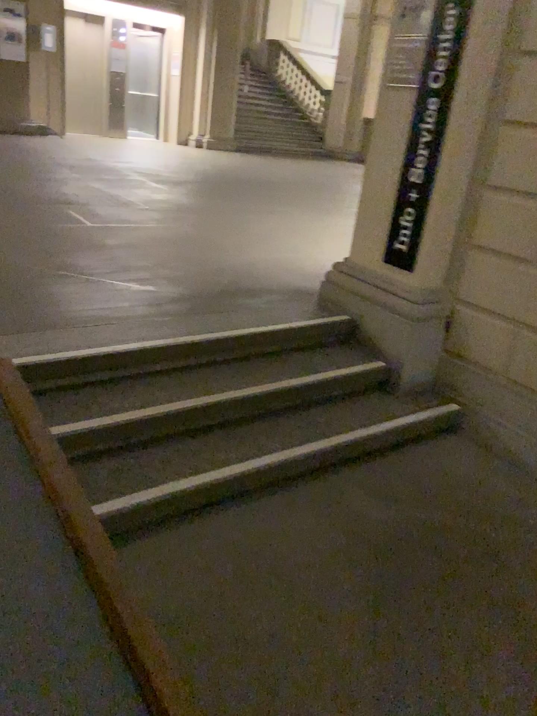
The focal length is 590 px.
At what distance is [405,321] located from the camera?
296cm

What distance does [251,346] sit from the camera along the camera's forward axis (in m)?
2.94

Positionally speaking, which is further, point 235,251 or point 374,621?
point 235,251

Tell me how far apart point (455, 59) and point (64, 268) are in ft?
7.70

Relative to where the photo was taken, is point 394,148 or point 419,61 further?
point 394,148

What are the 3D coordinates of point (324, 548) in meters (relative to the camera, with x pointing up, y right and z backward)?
(-0.71, 0.20, -2.12)

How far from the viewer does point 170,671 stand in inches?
61.8

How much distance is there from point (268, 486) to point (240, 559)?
43 centimetres

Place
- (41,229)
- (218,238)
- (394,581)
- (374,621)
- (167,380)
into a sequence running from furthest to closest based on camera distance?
(218,238) → (41,229) → (167,380) → (394,581) → (374,621)

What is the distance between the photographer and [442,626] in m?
1.85

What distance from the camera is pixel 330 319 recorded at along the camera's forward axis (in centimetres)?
314

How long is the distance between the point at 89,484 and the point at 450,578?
1292 millimetres

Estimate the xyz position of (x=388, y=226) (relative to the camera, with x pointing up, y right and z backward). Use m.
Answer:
(0.65, 0.64, -3.12)

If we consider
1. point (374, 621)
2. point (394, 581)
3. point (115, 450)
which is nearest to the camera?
point (374, 621)

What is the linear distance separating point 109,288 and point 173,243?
3.93 feet

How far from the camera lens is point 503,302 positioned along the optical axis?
278cm

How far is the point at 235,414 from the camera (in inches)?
102

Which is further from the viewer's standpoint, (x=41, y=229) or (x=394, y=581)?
(x=41, y=229)

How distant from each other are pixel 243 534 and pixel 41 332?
1222 millimetres

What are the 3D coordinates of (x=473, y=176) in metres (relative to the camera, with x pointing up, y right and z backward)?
(0.82, 0.97, -2.81)

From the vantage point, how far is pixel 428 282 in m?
2.97

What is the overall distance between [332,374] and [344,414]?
0.63 ft

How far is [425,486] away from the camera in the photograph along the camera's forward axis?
256 centimetres
